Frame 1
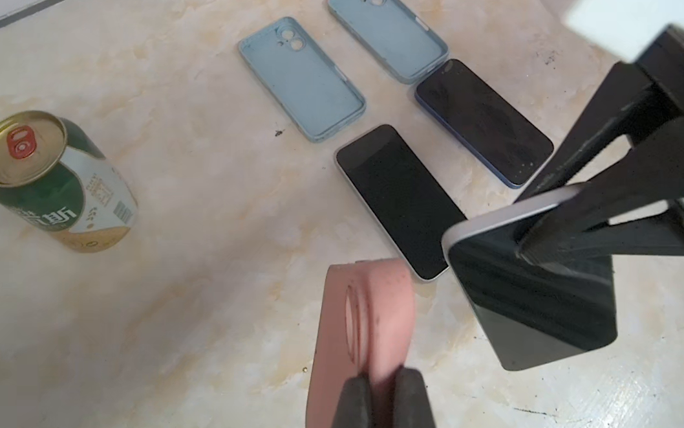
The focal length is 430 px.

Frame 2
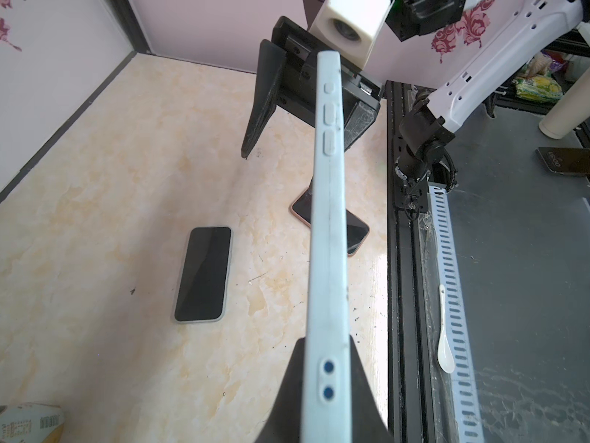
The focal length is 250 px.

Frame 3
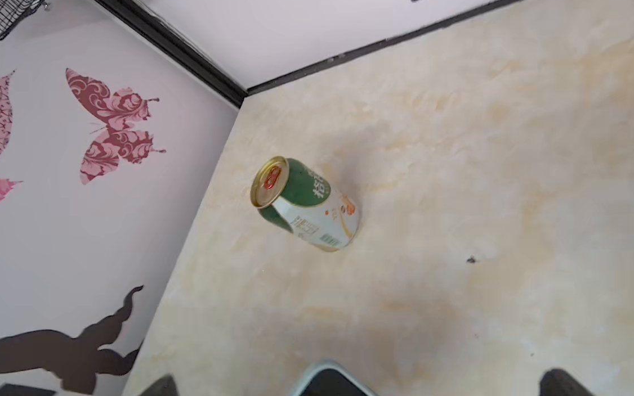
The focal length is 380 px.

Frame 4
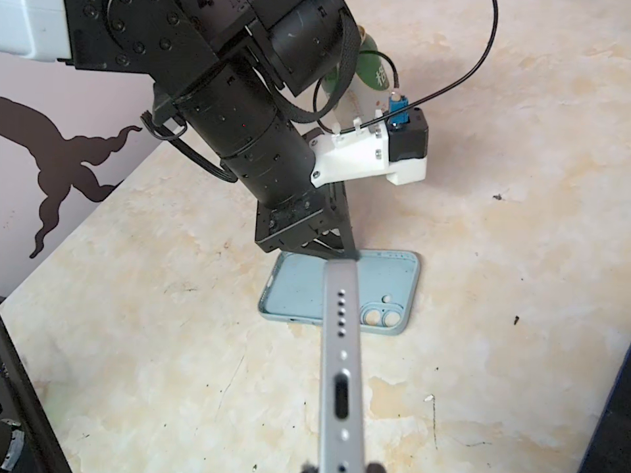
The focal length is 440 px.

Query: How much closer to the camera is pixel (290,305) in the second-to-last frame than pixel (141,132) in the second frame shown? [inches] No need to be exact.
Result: 4 in
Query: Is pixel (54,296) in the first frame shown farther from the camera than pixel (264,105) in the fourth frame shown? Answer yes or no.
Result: yes
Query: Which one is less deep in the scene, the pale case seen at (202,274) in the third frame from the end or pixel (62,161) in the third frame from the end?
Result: the pale case seen at (202,274) in the third frame from the end
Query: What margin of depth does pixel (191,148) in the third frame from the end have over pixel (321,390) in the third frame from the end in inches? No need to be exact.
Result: 20 in
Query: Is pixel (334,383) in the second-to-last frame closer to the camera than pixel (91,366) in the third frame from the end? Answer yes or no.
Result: yes
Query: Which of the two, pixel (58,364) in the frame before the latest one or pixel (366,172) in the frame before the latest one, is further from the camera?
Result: pixel (58,364) in the frame before the latest one
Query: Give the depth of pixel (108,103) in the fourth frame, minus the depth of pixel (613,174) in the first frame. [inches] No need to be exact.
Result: 23 in
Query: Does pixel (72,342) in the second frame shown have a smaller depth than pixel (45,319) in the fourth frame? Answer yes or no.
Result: yes
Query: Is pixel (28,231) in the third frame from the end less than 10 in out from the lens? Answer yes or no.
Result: no
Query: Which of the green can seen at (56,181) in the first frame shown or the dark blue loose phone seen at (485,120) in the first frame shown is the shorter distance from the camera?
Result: the green can
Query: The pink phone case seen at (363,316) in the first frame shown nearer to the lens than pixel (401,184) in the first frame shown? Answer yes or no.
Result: yes
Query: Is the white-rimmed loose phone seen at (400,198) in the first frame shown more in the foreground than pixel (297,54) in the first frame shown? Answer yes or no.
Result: yes
